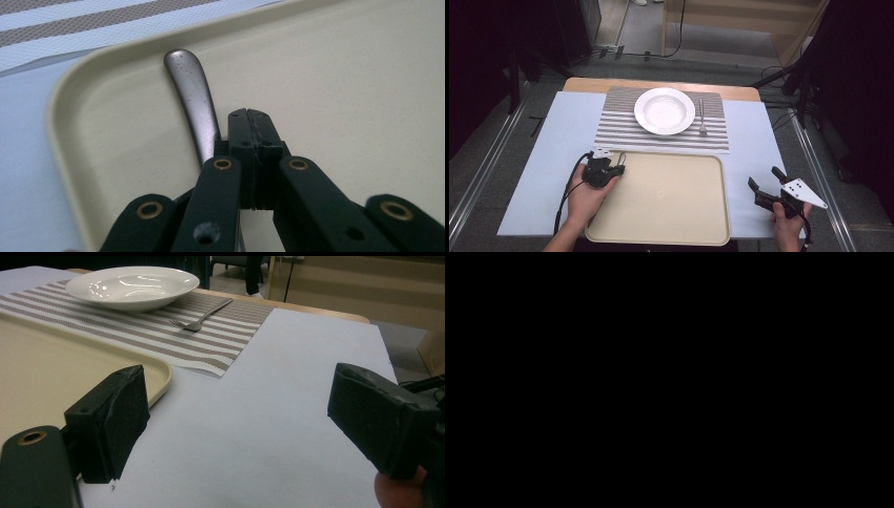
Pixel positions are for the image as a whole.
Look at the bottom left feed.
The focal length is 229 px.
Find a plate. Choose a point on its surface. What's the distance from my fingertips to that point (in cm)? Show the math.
Where the fingertips would meet: at (240, 395), depth ≈ 11.2 cm
Plate: at (131, 283), depth ≈ 44.4 cm
Forward = object depth - fingertip depth = 44.4 - 11.2 = 33.2 cm
Right of the fingertips ≈ -18.6 cm
Down from the fingertips ≈ -20.0 cm
Straight-line distance = √(forward² + right² + down²) = √(33.2² + (-18.6)² + (-20.0)²) = 43.0 cm
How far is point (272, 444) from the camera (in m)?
0.176
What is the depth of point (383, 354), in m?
0.292
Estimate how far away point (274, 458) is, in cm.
16.6
